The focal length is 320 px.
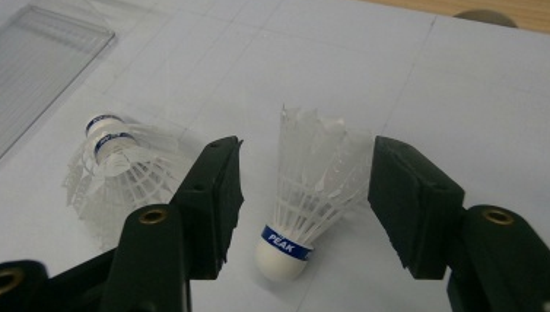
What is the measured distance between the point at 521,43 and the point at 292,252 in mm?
196

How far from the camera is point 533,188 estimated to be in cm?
15.6

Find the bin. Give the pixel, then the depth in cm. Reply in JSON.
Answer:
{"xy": [24, 67], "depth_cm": 29.2}

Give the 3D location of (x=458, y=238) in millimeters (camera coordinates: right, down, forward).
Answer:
(42, 19, 71)

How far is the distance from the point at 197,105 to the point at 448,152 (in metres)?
0.165

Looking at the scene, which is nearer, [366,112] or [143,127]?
[366,112]

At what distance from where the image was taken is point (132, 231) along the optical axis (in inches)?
2.66

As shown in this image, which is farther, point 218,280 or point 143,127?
point 143,127

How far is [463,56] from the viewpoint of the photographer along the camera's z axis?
201 millimetres

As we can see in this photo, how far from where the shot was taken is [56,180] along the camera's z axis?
22.4cm

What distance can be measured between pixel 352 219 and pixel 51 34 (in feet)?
1.090

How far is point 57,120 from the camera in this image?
0.252 m

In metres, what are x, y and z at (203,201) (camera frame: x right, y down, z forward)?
(-0.017, 0.011, 0.074)

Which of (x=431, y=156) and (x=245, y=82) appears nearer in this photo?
(x=431, y=156)

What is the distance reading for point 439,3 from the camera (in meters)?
0.245

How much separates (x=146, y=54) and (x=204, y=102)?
0.085 metres

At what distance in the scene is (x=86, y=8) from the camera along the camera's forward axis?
31.8 cm

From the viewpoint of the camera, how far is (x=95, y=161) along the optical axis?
0.182 m
